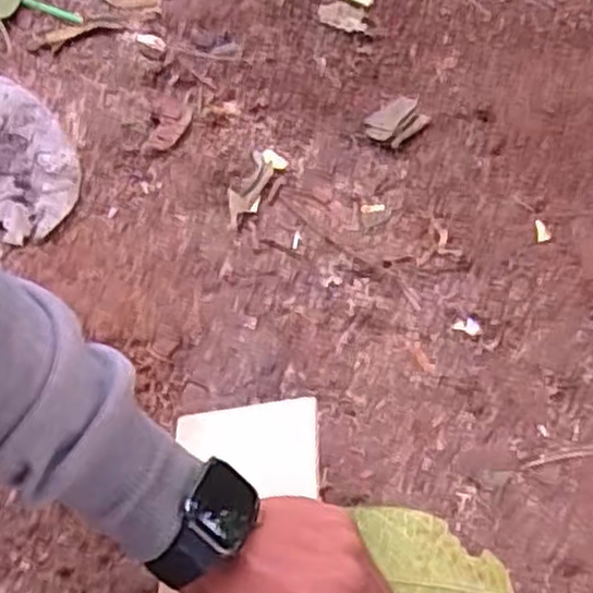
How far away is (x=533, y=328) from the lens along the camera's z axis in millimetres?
653

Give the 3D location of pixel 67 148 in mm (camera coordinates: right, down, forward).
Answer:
(-201, -129, 716)

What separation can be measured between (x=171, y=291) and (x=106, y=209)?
101 mm

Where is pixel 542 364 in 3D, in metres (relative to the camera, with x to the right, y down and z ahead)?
(0.178, 0.048, 0.634)

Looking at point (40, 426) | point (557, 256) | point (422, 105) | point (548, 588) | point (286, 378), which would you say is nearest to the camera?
point (40, 426)

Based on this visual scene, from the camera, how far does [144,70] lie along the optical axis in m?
0.792

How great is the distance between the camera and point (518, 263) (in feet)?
2.252

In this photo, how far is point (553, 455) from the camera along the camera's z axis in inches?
23.63

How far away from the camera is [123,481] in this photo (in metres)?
0.422

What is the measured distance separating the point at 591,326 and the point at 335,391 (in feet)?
0.662

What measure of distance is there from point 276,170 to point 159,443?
0.332 metres

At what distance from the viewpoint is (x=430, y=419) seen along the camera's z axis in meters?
0.609

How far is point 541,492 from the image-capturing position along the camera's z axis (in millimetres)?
586

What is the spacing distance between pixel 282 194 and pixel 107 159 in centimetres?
15.7

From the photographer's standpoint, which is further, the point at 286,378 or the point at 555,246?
the point at 555,246

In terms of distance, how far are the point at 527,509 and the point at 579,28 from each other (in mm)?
526

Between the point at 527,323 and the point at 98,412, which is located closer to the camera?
the point at 98,412

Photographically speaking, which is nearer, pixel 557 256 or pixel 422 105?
pixel 557 256

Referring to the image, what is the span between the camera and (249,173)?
719mm

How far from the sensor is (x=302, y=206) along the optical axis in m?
0.706

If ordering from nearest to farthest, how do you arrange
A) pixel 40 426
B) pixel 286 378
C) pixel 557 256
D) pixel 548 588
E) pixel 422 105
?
1. pixel 40 426
2. pixel 548 588
3. pixel 286 378
4. pixel 557 256
5. pixel 422 105

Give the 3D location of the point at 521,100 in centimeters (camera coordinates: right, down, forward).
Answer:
(21.2, -18.5, 79.2)

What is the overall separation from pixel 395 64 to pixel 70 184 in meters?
0.350
